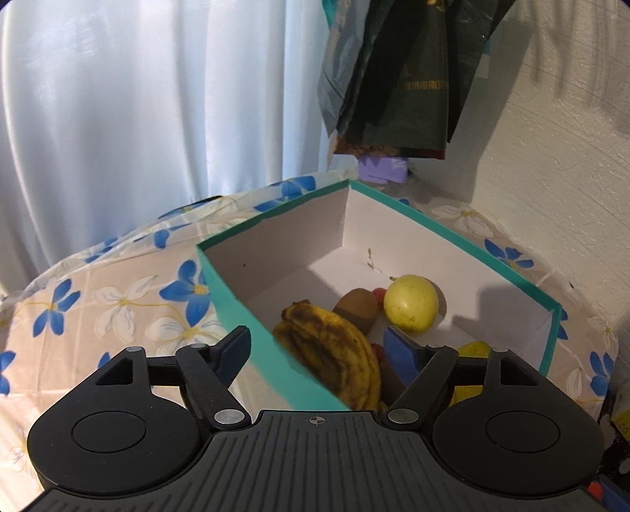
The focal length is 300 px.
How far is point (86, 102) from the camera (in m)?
0.296
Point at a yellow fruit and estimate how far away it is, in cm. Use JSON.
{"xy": [475, 349], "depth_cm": 23.5}
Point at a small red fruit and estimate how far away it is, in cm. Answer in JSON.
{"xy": [379, 294], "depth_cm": 32.8}
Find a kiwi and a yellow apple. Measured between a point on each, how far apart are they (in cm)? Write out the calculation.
Kiwi: pixel (356, 309), depth ≈ 29.6 cm
Yellow apple: pixel (412, 301), depth ≈ 28.5 cm
Offset across the image ≈ 5.6 cm
Depth offset = 29.6 − 28.5 = 1.1 cm
Straight-line distance = √(offset across the image² + depth offset²) = √(5.6² + 1.1²) = 5.7 cm
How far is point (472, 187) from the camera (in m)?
0.503
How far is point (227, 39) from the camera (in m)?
0.359
